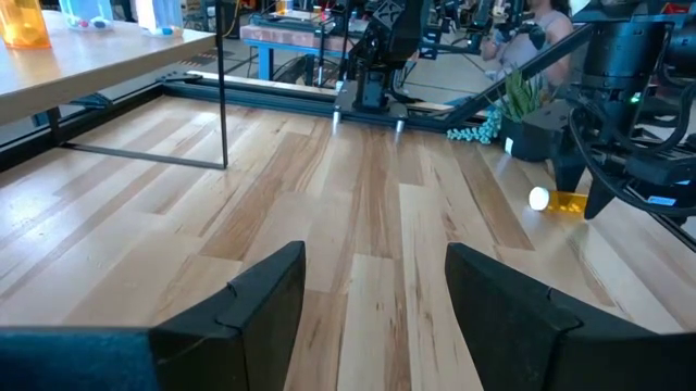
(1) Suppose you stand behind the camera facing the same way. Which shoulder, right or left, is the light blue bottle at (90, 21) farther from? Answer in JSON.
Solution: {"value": "right"}
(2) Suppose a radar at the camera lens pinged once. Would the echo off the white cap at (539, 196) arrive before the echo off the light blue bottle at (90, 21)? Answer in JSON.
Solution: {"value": "no"}
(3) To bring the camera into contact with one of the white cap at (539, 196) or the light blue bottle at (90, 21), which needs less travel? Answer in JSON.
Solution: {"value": "the light blue bottle"}
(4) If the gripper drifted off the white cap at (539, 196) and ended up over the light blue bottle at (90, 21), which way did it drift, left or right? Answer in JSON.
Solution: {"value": "left"}
